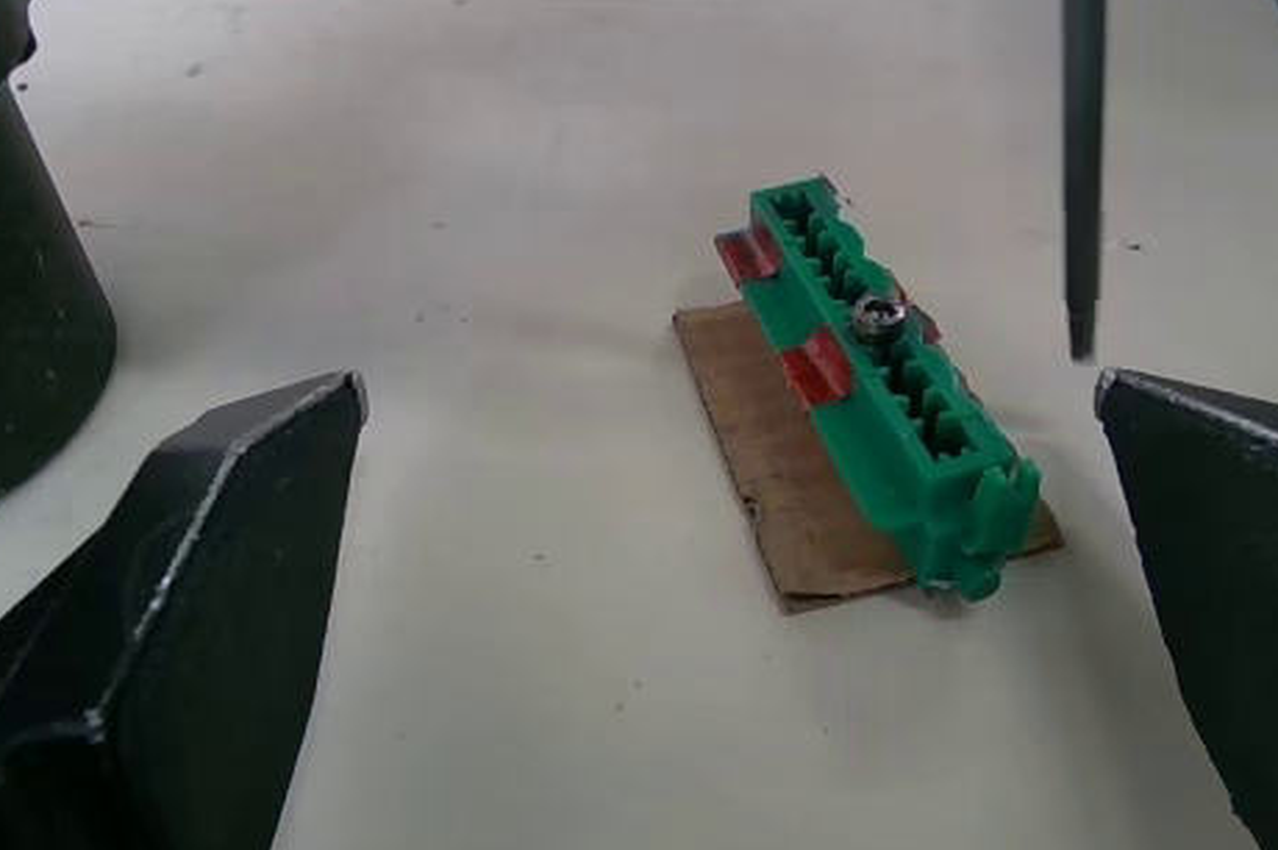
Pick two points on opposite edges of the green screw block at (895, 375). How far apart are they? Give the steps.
Physical span ≈ 1.3 cm
Endpoints: (820, 430), (937, 346)
Span in the image = √((937 − 820)² + (430 − 346)²) = 144 px
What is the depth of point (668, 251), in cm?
13.1
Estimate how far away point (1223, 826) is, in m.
0.08
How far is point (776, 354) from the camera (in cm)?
11.3
